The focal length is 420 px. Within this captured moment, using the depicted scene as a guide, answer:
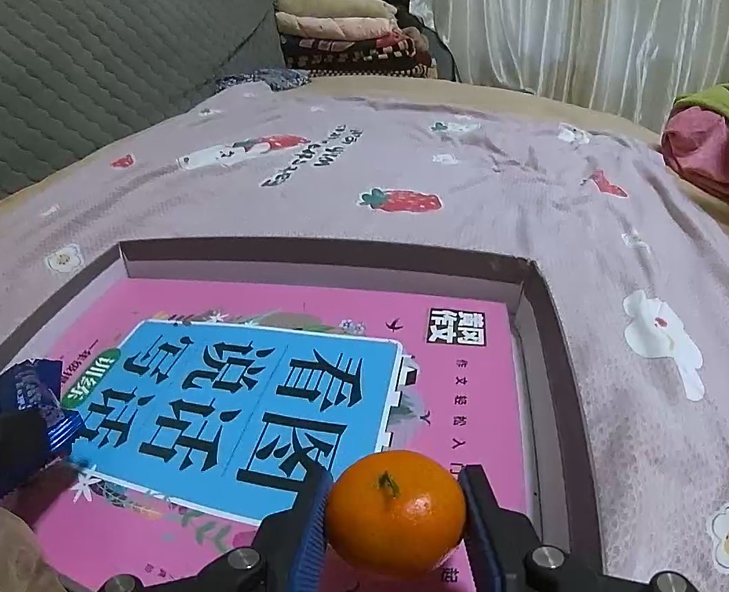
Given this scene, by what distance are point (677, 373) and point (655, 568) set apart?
12.3 cm

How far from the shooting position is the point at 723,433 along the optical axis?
157 millimetres

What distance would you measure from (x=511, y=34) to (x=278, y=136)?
2.245 meters

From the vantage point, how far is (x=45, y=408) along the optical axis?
127 millimetres

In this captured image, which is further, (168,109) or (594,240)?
(168,109)

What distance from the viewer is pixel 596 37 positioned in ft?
6.257

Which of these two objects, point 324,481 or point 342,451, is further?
point 342,451

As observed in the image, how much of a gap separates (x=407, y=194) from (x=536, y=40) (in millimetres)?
2430

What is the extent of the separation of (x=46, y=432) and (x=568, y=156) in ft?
2.164

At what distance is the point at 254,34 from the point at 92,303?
1533mm

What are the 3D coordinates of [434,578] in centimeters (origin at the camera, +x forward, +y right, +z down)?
(10.9, 2.1, 8.7)

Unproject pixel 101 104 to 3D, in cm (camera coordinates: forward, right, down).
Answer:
(78.0, -61.8, -48.0)

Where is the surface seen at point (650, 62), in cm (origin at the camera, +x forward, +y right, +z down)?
(189.3, 169.7, -157.6)

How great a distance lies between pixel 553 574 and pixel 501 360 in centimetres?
14.6

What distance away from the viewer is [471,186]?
438mm

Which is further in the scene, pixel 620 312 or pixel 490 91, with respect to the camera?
pixel 490 91

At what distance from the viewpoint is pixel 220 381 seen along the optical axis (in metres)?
0.195

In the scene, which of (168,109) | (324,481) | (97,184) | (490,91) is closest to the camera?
(324,481)

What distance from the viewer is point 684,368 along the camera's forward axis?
0.200 metres

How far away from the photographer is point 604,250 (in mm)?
321

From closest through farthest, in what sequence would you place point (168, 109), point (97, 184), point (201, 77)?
point (97, 184) < point (168, 109) < point (201, 77)

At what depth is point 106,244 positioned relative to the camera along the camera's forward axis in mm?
337

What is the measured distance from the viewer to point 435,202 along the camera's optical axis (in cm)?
39.6
